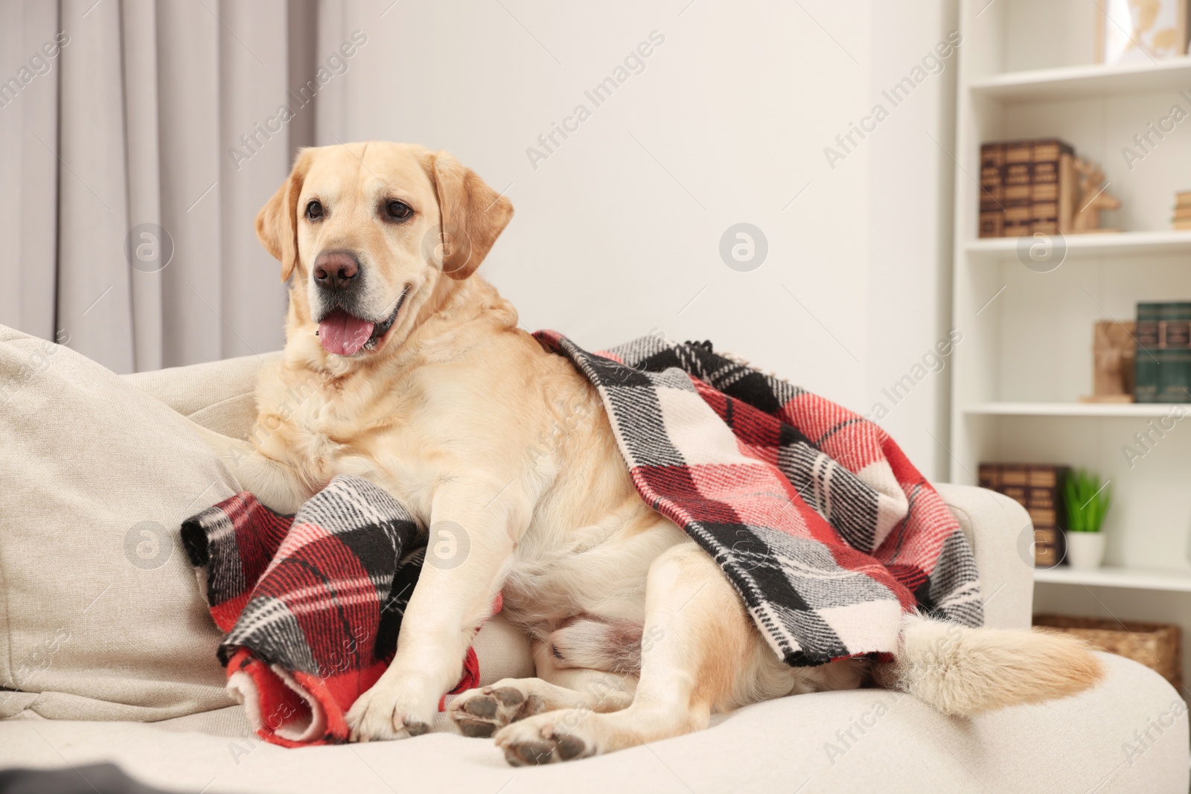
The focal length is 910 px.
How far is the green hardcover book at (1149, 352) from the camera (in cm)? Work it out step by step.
Endpoints: (1148, 303), (1147, 402)
Physical span ~ 30.3 cm
Span in the image = sqrt((1148 - 1147)**2 + (402 - 303)**2) = 99 px
Depth = focal length * physical span / span in the image = 910 * 30.3 / 99 = 278.5 cm
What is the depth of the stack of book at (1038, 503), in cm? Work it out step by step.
Endpoints: (1038, 464), (1038, 567)
Physical span ~ 32.9 cm
Span in the image = 567 - 464 = 103 px
Depth = focal length * physical span / span in the image = 910 * 32.9 / 103 = 290.7 cm
